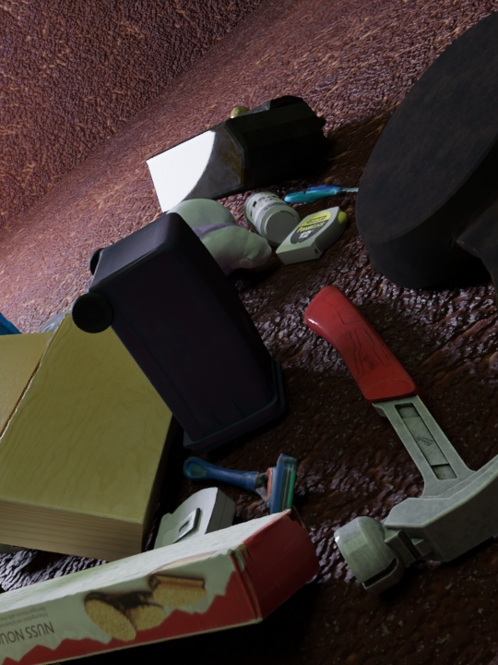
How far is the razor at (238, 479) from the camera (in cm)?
57.4
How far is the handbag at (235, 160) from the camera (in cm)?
104.6
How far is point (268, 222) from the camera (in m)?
0.89
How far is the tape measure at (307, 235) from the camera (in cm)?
82.9
